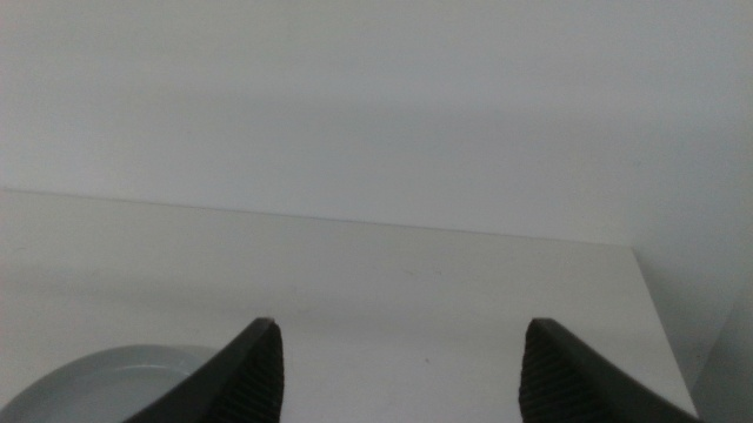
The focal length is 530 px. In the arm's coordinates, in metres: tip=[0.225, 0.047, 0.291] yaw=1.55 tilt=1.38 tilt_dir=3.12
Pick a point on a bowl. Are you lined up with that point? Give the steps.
Bowl: pixel (112, 382)
Going straight down, the gripper lands: below the image
Error right in the image: about -0.238 m
Error up in the image: about 0.234 m
Image right, in the arm's axes = (cos(yaw), sin(yaw)) = (cos(1.55), sin(1.55)) = (0.021, 1.000)
Image up, in the arm's axes = (-sin(yaw), cos(yaw)) = (-1.000, 0.021)
Move = error right * image right + error up * image up = -0.238 * (0.021, 1.000) + 0.234 * (-1.000, 0.021) = (-0.239, -0.233) m
New position = tip + move = (0.225, 0.047) + (-0.239, -0.233) = (-0.014, -0.186) m
Length of the move = sqrt((-0.239)^2 + (-0.233)^2) = 0.334 m
Lined up (within 0.02 m)? 0.334 >= 0.02, so no
